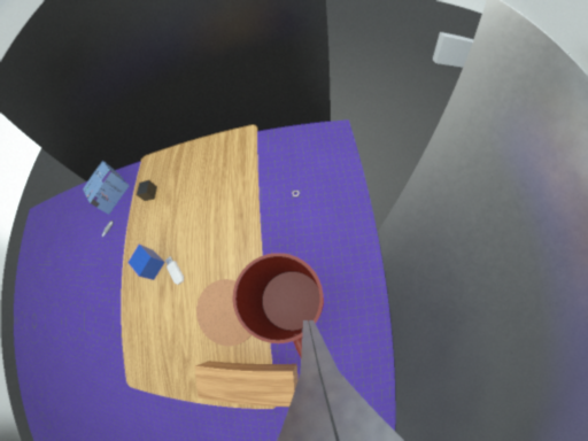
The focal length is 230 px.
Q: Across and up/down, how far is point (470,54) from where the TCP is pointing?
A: Aligning the claw with point (470,54) in the tool frame takes 27.6 cm right and 33.4 cm up.
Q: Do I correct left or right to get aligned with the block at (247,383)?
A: With the gripper as reference, the block at (247,383) sits to the left.
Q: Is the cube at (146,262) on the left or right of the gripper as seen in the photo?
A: To reach the cube at (146,262), the hand has to go left.
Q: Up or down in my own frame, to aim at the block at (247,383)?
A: In the wrist camera image, pointing straight at the block at (247,383) requires the gripper to move down.
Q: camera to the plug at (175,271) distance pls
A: The camera is separated from the plug at (175,271) by 31.3 cm.
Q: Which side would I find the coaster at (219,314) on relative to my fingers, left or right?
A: Measured against the claw, the coaster lies left.
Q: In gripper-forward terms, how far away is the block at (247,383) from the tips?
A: Projected onto the approach axis, the distance from the fingertips to the block at (247,383) comes to 9.0 cm.
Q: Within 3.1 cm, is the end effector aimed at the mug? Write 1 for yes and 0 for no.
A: 0
